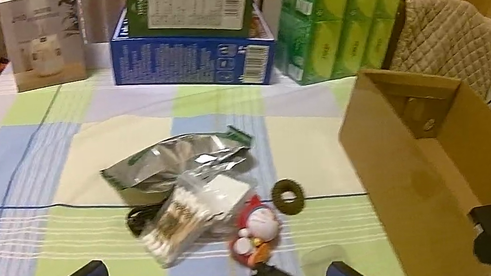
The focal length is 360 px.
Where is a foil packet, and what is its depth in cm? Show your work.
Location: (155, 166)
Endpoints: (112, 185), (251, 135)
Apparent size = √((251 - 112)² + (185 - 135)²) = 148 px
True size ≈ 19.0 cm
Depth = focal length × true size / apparent size = 360 × 19.0 / 148 = 46.2 cm
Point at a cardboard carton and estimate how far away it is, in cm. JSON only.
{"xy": [418, 186], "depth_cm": 35.0}
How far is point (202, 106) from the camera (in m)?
0.578
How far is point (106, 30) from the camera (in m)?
1.499
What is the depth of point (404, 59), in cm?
76.0
